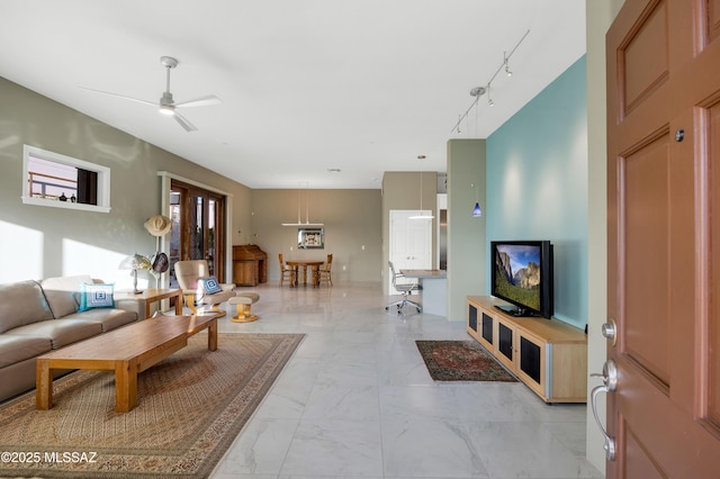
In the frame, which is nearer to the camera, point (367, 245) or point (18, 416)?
point (18, 416)

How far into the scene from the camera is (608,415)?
102cm

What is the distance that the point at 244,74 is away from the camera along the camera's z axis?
3139 mm

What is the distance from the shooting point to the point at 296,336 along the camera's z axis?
4250 mm

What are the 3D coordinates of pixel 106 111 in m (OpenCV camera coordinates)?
(-3.19, -1.61, 4.07)

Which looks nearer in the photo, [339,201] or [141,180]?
[141,180]

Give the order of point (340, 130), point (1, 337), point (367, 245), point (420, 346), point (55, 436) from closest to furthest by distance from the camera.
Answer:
point (55, 436)
point (1, 337)
point (420, 346)
point (340, 130)
point (367, 245)

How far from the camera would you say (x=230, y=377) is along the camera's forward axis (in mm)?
3008

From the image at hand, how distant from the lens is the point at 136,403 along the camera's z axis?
2.50m

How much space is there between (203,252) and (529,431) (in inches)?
277

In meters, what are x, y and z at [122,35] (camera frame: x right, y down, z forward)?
(-1.88, -1.61, 2.55)

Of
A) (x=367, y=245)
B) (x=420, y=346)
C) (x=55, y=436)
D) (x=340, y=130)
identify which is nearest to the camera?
(x=55, y=436)

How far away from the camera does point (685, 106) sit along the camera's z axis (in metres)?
0.68

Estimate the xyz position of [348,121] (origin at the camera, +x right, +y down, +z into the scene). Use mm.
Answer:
(-159, -1581, 4352)

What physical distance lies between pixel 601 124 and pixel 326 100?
9.09 feet

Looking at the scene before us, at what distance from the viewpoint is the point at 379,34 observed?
8.25 feet

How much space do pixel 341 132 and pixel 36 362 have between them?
13.4 feet

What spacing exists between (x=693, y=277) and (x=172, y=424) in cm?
281

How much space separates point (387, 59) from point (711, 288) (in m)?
2.83

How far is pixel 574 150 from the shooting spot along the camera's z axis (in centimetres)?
291

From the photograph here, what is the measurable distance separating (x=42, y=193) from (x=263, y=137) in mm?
2758

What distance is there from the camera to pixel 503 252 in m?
3.71
